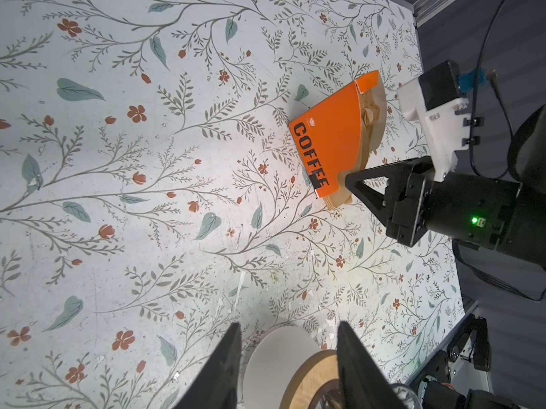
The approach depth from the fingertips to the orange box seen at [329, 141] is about 22.5 centimetres.
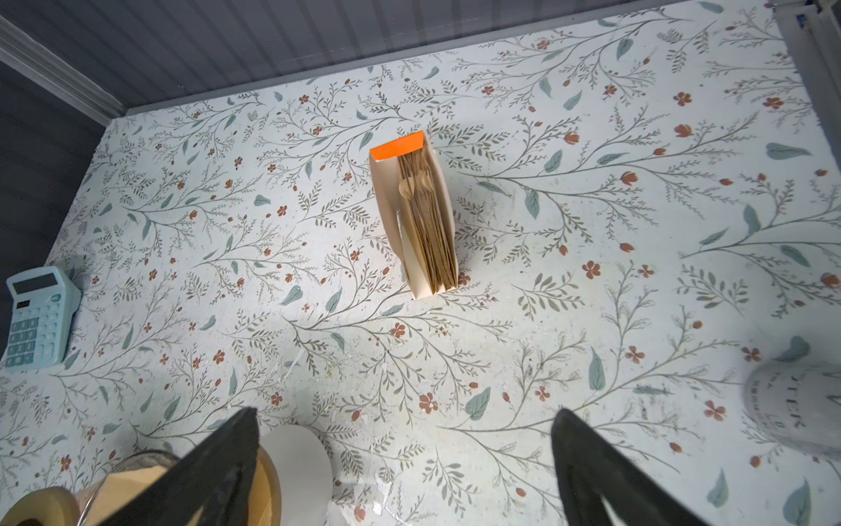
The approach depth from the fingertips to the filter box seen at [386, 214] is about 19.1 centimetres.
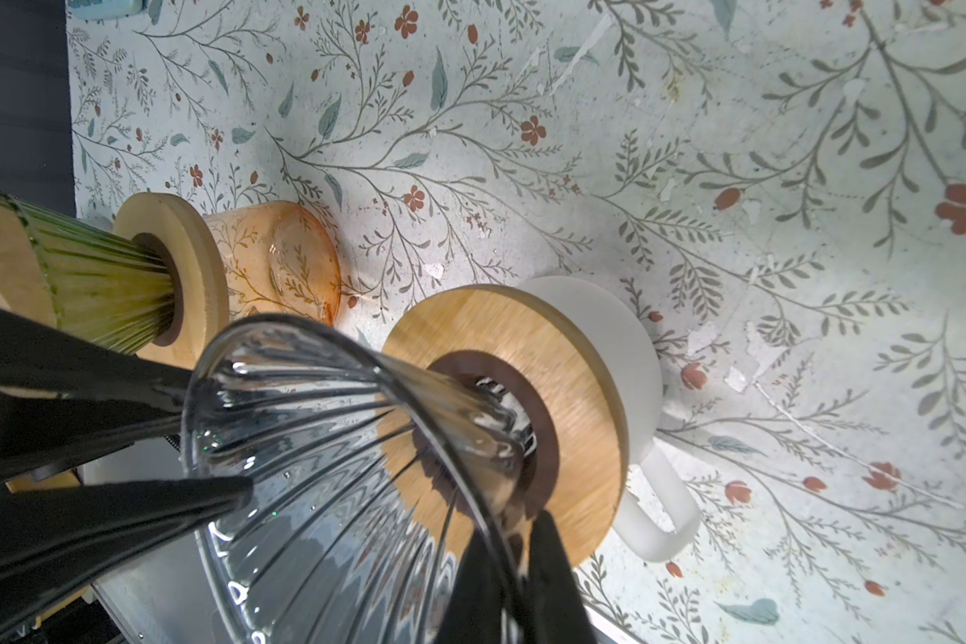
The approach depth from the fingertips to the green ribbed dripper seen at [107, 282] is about 11.2 centimetres.
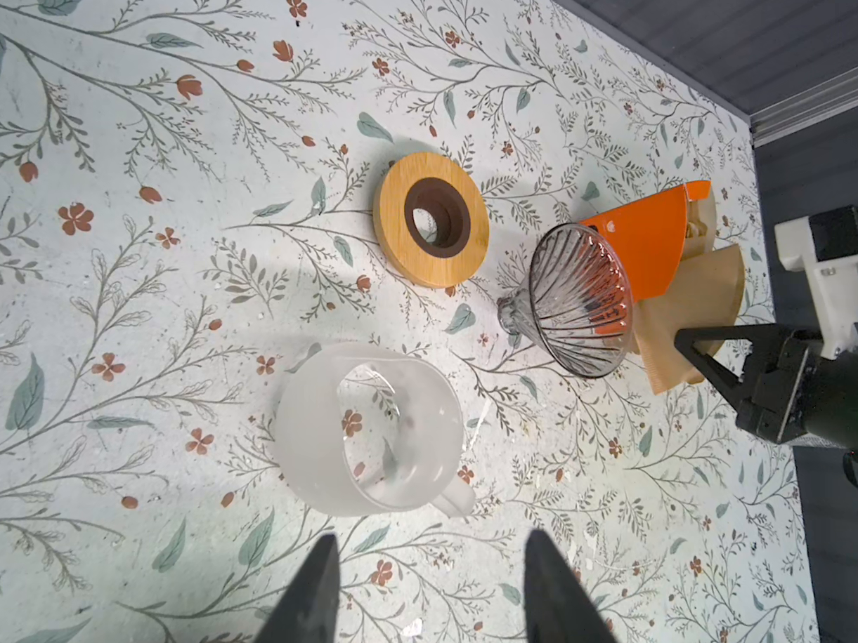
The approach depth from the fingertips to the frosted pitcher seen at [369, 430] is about 19.6 centimetres.
